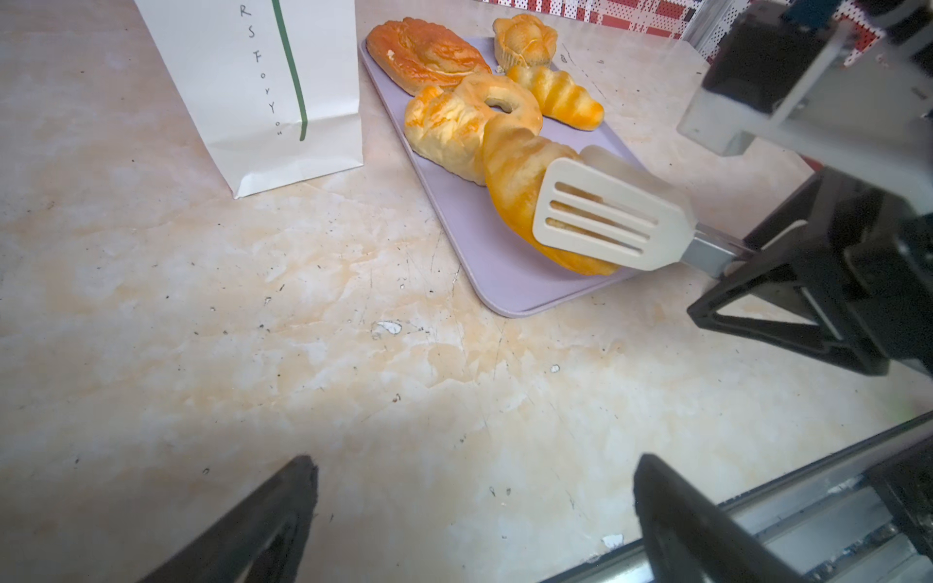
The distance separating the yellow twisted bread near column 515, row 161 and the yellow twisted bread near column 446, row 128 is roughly 96 millimetres.
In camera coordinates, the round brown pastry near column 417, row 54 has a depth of 362 millimetres.
